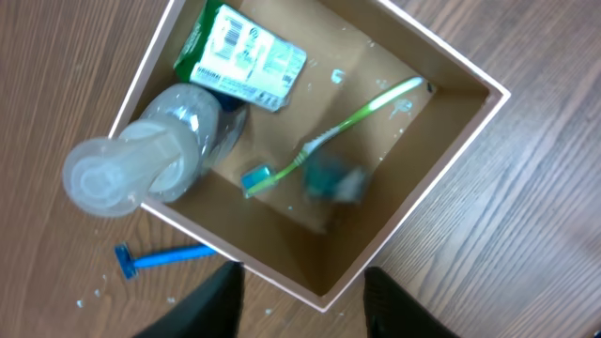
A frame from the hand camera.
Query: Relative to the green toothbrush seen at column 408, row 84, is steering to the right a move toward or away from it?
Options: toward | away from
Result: toward
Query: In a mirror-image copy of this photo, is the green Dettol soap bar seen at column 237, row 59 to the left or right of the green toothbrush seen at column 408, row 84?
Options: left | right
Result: right
